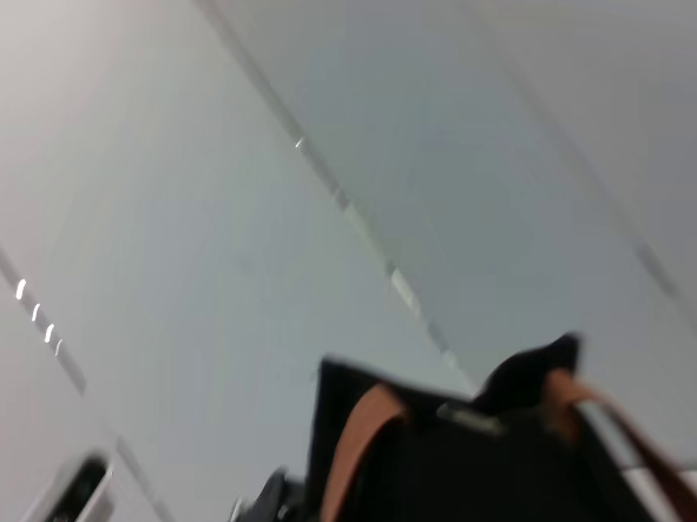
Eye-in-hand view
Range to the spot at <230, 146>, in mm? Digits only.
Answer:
838
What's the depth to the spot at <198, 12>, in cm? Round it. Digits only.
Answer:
81
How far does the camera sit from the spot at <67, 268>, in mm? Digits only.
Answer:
812
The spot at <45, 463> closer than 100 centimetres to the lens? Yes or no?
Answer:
Yes
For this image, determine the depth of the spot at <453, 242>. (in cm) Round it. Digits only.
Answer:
79
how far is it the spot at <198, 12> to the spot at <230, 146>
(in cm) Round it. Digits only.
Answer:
15
